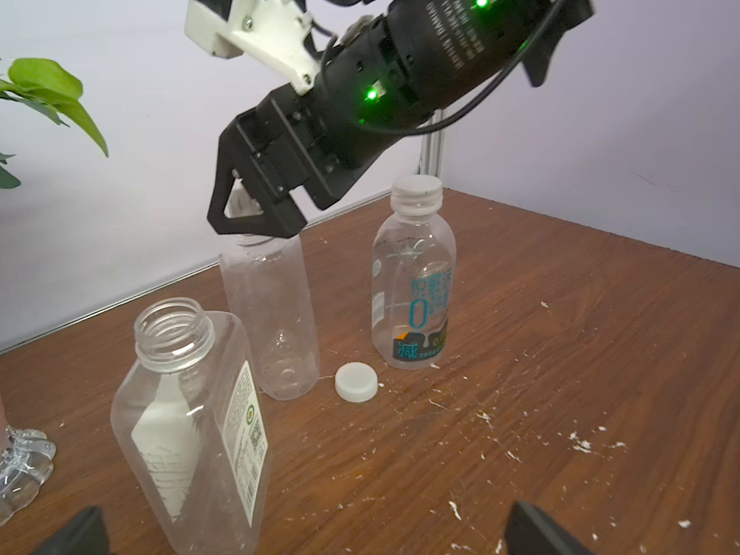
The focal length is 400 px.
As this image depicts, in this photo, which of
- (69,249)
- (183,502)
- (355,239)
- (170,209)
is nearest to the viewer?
(183,502)

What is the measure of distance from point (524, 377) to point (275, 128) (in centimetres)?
30.6

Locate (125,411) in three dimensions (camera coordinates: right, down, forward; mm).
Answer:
(-121, 62, 176)

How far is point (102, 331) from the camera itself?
16.58 inches

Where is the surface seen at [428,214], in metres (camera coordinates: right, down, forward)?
(0.043, -0.045, 0.330)

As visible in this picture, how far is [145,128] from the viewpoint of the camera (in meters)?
0.467

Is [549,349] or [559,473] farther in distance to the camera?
[549,349]

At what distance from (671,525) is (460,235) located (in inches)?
15.72

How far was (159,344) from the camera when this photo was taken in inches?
7.46

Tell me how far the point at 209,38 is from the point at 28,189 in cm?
36.1

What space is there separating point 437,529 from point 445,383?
0.420ft

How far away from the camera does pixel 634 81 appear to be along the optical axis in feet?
1.865

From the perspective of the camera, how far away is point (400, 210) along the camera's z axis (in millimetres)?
334

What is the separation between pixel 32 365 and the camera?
37.4 centimetres

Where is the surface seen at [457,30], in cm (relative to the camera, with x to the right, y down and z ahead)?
(3.5, -9.9, 18.4)

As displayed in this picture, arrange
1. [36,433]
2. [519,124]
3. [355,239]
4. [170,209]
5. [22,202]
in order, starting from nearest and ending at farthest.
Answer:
[36,433] < [22,202] < [170,209] < [355,239] < [519,124]

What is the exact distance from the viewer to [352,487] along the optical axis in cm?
29.1

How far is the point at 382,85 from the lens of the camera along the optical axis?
0.665 ft

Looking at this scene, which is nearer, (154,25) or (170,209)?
(154,25)

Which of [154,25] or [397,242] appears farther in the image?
[154,25]

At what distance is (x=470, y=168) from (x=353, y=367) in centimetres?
50.0

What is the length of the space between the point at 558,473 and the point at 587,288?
0.256 meters

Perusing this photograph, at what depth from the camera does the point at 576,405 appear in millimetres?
365
